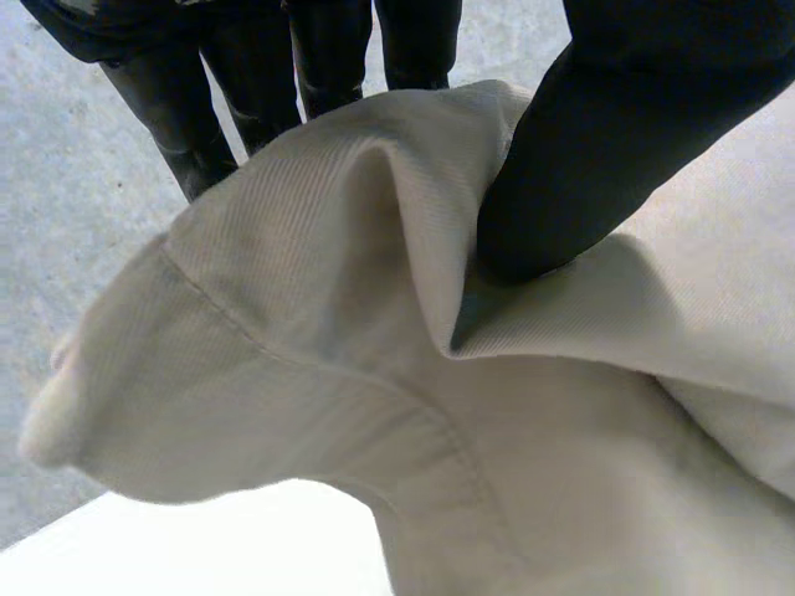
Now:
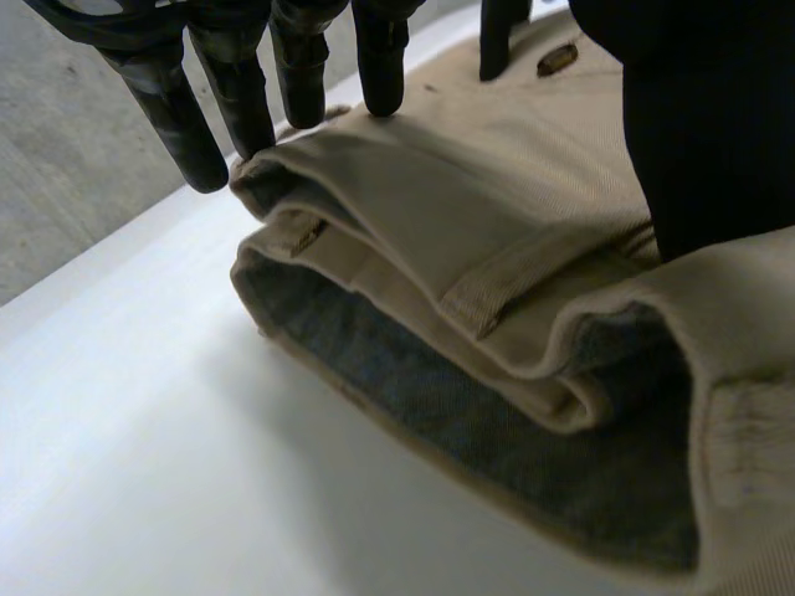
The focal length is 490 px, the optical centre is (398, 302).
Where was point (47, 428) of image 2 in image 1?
[367, 544]
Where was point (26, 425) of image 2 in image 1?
[346, 534]
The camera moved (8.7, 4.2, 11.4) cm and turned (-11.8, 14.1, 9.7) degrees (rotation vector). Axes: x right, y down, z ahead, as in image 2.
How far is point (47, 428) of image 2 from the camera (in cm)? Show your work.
Match in image 1: (367, 544)
Lens distortion: small
Without the rotation = (367, 544) rotated by (11.8, -14.1, -9.7) degrees = (281, 446)
Shift in x = 281 - 47 = 234 px
Pixels from centre = 281 - 398 = -117 px
Depth = (focal length * move right - pixels from centre * move ahead) / shift = (490 * 8.7 - (-117) * 11.4) / 234 = (4263 - (-1333.8)) / 234 = 5596.8 / 234 = 23.9 cm
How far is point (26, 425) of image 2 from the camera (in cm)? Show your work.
Match in image 1: (346, 534)
Lens distortion: small
Without the rotation = (346, 534) rotated by (11.8, -14.1, -9.7) degrees = (259, 443)
Shift in x = 259 - 26 = 233 px
Pixels from centre = 259 - 398 = -139 px
Depth = (focal length * move right - pixels from centre * move ahead) / shift = (490 * 8.7 - (-139) * 11.4) / 233 = (4263 - (-1584.6)) / 233 = 5847.6 / 233 = 25.1 cm
